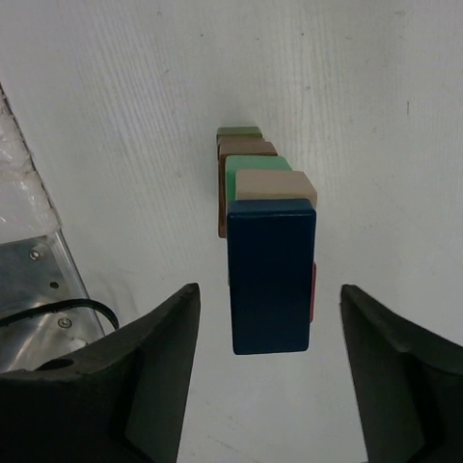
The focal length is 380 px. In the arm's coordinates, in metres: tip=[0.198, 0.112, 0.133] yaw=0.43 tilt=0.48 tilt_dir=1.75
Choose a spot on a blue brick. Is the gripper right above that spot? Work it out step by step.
Blue brick: at (271, 260)
Where the gripper would land: (275, 283)
Error right in the picture ≈ -0.003 m
Error up in the picture ≈ 0.017 m
Picture right, in the arm's axes = (cos(yaw), sin(yaw)) = (cos(0.43), sin(0.43)) = (0.909, 0.417)
Picture up, in the arm's axes = (-sin(yaw), cos(yaw)) = (-0.417, 0.909)
Move = error right × picture right + error up × picture up = -0.003 × (0.909, 0.417) + 0.017 × (-0.417, 0.909) = (-0.010, 0.014) m
Goal = tip + move = (0.198, 0.112) + (-0.010, 0.014) = (0.188, 0.126) m
Distance to move = √((-0.010)² + 0.014²) = 0.017 m
Lined up (within 0.02 m)? 0.017 < 0.02, so yes
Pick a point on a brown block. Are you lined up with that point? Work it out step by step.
Brown block: at (245, 147)
Where the gripper would land: (275, 283)
Error right in the picture ≈ -0.007 m
Error up in the picture ≈ 0.037 m
Picture right, in the arm's axes = (cos(yaw), sin(yaw)) = (cos(0.43), sin(0.43)) = (0.909, 0.417)
Picture up, in the arm's axes = (-sin(yaw), cos(yaw)) = (-0.417, 0.909)
Move = error right × picture right + error up × picture up = -0.007 × (0.909, 0.417) + 0.037 × (-0.417, 0.909) = (-0.022, 0.031) m
Goal = tip + move = (0.198, 0.112) + (-0.022, 0.031) = (0.176, 0.143) m
Distance to move = √((-0.022)² + 0.031²) = 0.038 m
Lined up (within 0.02 m)? 0.038 ≥ 0.02, so no
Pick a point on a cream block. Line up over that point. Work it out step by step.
Cream block: at (276, 186)
Where the gripper would land: (275, 283)
Error right in the picture ≈ 0.001 m
Error up in the picture ≈ 0.036 m
Picture right, in the arm's axes = (cos(yaw), sin(yaw)) = (cos(0.43), sin(0.43)) = (0.909, 0.417)
Picture up, in the arm's axes = (-sin(yaw), cos(yaw)) = (-0.417, 0.909)
Move = error right × picture right + error up × picture up = 0.001 × (0.909, 0.417) + 0.036 × (-0.417, 0.909) = (-0.014, 0.033) m
Goal = tip + move = (0.198, 0.112) + (-0.014, 0.033) = (0.184, 0.145) m
Distance to move = √((-0.014)² + 0.033²) = 0.036 m
Lined up before the move (within 0.02 m)? 0.036 ≥ 0.02, so no
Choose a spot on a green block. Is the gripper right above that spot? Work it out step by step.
Green block: at (257, 164)
Where the gripper would land: (275, 283)
Error right in the picture ≈ -0.004 m
Error up in the picture ≈ 0.037 m
Picture right, in the arm's axes = (cos(yaw), sin(yaw)) = (cos(0.43), sin(0.43)) = (0.909, 0.417)
Picture up, in the arm's axes = (-sin(yaw), cos(yaw)) = (-0.417, 0.909)
Move = error right × picture right + error up × picture up = -0.004 × (0.909, 0.417) + 0.037 × (-0.417, 0.909) = (-0.019, 0.032) m
Goal = tip + move = (0.198, 0.112) + (-0.019, 0.032) = (0.179, 0.144) m
Distance to move = √((-0.019)² + 0.032²) = 0.037 m
Lined up (within 0.02 m)? 0.037 ≥ 0.02, so no
